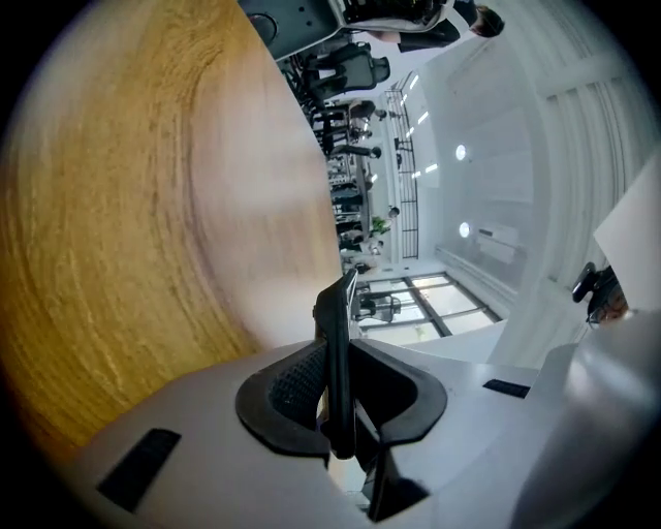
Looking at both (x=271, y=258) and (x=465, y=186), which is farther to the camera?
(x=465, y=186)

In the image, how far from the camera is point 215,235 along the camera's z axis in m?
0.084

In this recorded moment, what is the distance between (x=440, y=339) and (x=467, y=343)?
0.593m

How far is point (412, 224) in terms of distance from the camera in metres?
6.057

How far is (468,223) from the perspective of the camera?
178.53 inches

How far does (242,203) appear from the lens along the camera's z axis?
0.113 meters

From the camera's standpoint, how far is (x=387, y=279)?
597.8 cm

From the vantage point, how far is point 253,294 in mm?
119

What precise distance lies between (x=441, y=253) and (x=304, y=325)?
7.404 metres

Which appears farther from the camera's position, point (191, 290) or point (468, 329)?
point (468, 329)

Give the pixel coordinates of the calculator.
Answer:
(338,340)

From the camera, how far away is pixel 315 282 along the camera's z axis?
32.7 cm

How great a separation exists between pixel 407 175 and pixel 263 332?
7063mm

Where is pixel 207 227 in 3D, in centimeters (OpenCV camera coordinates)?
(-7.7, -2.1, 7.8)

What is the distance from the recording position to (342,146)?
195.7 centimetres

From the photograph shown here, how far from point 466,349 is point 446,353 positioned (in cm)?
45.0

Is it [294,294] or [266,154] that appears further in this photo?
[294,294]

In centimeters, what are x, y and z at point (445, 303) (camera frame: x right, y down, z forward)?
(349.1, 128.4, 423.6)
